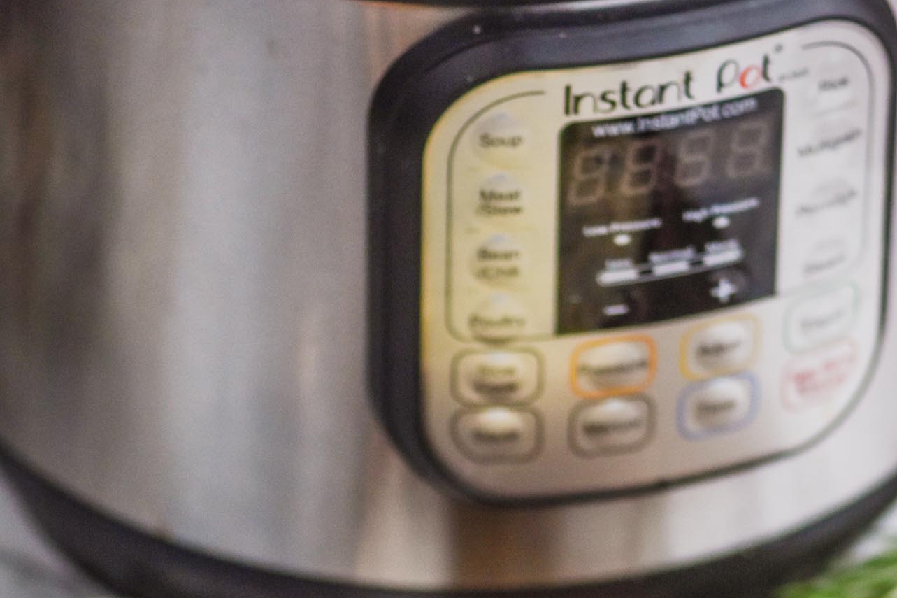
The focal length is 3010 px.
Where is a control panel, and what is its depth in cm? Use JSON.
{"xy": [654, 262], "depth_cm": 73.9}
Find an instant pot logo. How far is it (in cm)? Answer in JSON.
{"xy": [667, 89], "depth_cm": 71.4}
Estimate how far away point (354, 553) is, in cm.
78.2
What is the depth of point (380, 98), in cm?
71.1
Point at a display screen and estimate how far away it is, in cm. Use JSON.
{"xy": [668, 212], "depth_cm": 73.3}
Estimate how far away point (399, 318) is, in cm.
74.0
